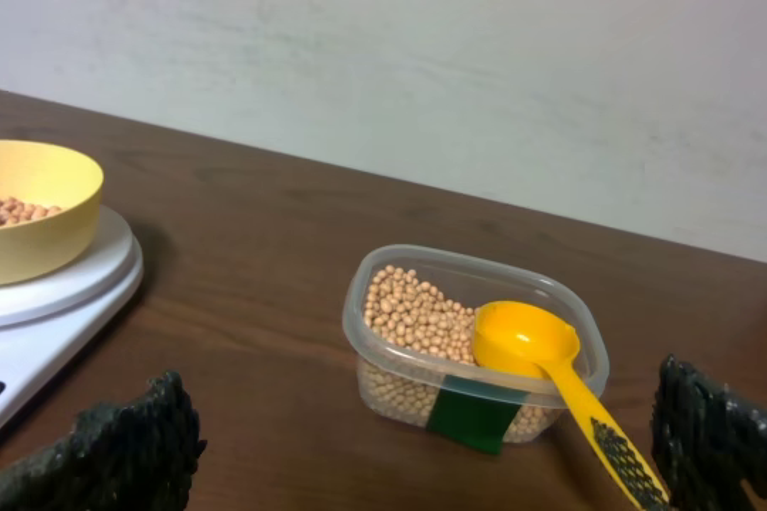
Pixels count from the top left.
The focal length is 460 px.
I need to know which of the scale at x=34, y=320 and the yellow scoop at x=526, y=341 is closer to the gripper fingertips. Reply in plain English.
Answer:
The yellow scoop is nearer.
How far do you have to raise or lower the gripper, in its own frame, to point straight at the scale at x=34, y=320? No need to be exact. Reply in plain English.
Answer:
The gripper's vertical error to the scale at x=34, y=320, expressed in its own frame, is 75 millimeters down.
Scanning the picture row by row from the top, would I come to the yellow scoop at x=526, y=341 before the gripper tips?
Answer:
Yes.
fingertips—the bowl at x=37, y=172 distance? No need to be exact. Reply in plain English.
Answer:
351 millimeters in a straight line.
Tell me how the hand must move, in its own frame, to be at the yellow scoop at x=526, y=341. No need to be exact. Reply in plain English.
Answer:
The gripper should go 69 millimeters right, 98 millimeters down and 167 millimeters forward.
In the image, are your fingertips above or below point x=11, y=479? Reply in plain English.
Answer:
In the image, the fingertips are above point x=11, y=479.
